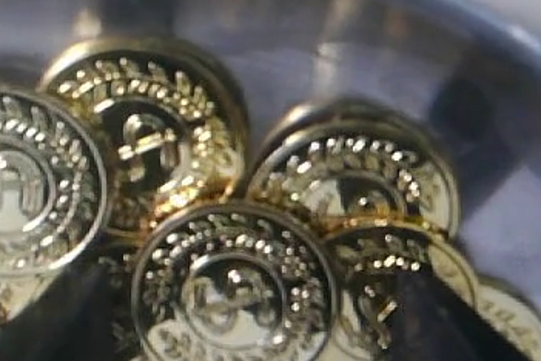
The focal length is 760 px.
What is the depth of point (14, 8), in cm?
10.8
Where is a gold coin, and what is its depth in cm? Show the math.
Position in the image: (173, 124)
Edges: (111, 39), (192, 201)
Size in pixels = √((192 − 111)² + (201 − 39)²) = 181 px
Real size ≈ 2.8 cm
Depth = focal length × real size / size in pixels = 760 × 2.8 / 181 = 11.8 cm
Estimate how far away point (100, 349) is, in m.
0.11
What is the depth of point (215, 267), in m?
0.12
